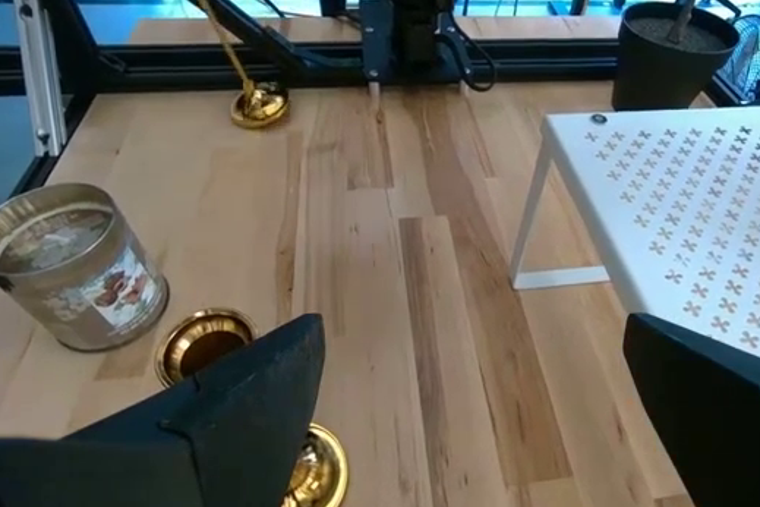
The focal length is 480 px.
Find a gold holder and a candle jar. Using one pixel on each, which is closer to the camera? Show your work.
Gold holder: at (214, 331), depth: about 16.8 cm
Candle jar: at (57, 251), depth: about 29.0 cm
Compare the depths: 16.8 < 29.0
Closer to the camera: gold holder
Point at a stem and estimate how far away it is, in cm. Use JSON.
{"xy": [675, 34], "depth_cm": 49.5}
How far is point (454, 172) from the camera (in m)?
0.47
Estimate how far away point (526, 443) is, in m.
0.30
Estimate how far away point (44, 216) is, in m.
0.31
